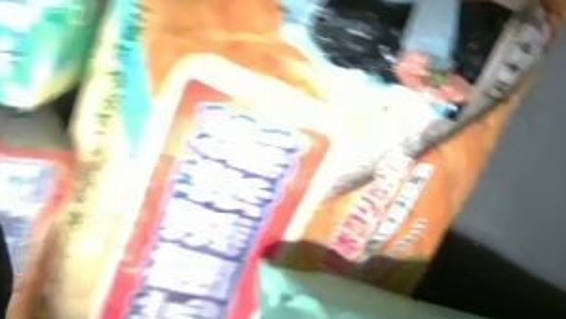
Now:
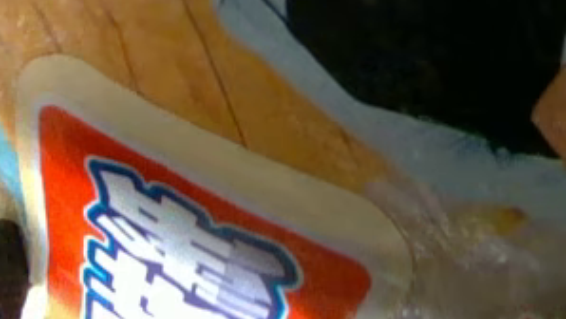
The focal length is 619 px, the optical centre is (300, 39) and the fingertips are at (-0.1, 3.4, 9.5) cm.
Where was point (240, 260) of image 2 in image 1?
[274, 143]
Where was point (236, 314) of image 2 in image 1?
[263, 176]
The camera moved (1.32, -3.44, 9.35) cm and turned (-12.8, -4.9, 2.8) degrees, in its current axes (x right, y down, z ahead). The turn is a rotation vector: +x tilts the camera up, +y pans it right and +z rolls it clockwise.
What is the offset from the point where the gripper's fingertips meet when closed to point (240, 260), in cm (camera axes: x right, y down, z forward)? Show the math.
In image 1: (274, 143)
Lens distortion: small
With the camera's turn undone = (274, 143) rotated by (12.8, 4.9, -2.8) degrees = (329, 4)
Parallax in y = 4 - 260 = -256 px
Pixels from centre = 4 - 39 = -35 px
Depth = (focal length * move down - pixels from centre * move ahead) / parallax = (619 * (-3.44) - (-35) * 9.35) / (-256) = (-2129.36 - (-327.25)) / (-256) = -1802.11 / (-256) = 7.0 cm
Right of the camera = (x - centre x) * depth / focal length = (240 - 300) * 7.0 / 619 = -0.7 cm
Down from the camera = (y - centre y) * depth / focal length = (260 - 39) * 7.0 / 619 = 2.5 cm
Offset = (right, down, depth) - fingertips = (-0.7, 2.5, 7.0) - (-0.1, 3.4, 9.5) = (-0.6, -0.9, -2.5) cm
Between the fingers? no
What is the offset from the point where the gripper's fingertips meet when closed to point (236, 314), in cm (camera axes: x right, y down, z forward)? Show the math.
In image 1: (263, 176)
Lens distortion: small
With the camera's turn undone = (263, 176) rotated by (12.8, 4.9, -2.8) degrees = (320, 36)
Parallax in y = 36 - 314 = -278 px
Pixels from centre = 36 - 39 = -3 px
Depth = (focal length * move down - pixels from centre * move ahead) / parallax = (619 * (-3.44) - (-3) * 9.35) / (-278) = (-2129.36 - (-28.05)) / (-278) = -2101.31 / (-278) = 7.6 cm
Right of the camera = (x - centre x) * depth / focal length = (236 - 300) * 7.6 / 619 = -0.8 cm
Down from the camera = (y - centre y) * depth / focal length = (314 - 39) * 7.6 / 619 = 3.4 cm
Offset = (right, down, depth) - fingertips = (-0.8, 3.4, 7.6) - (-0.1, 3.4, 9.5) = (-0.7, 0.0, -1.9) cm
Between the fingers? yes
